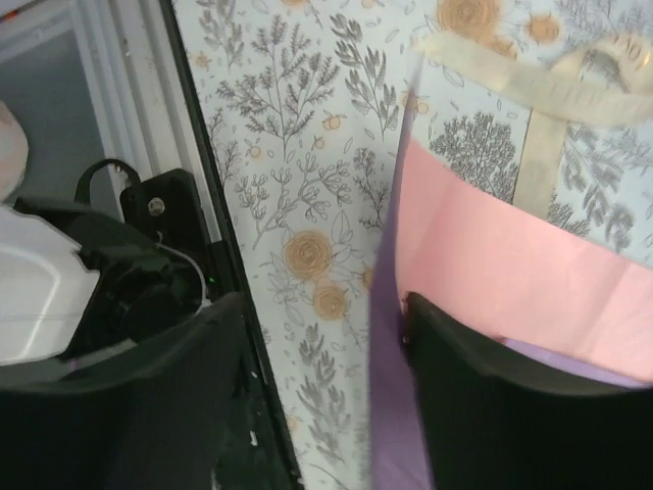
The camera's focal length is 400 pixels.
Does the spot at column 71, row 328 or the spot at column 434, row 150 sit farther from the camera? -> The spot at column 434, row 150.
Given the spot at column 317, row 184 and the spot at column 5, row 245, return the one farther from the camera. -> The spot at column 317, row 184.
I'd like to know the distance between the spot at column 524, row 379 and the spot at column 514, row 251. Answer in inches. -> 9.3 inches.
Need the closer of the spot at column 514, row 251 and the spot at column 524, row 379 to the camera. -> The spot at column 524, row 379.
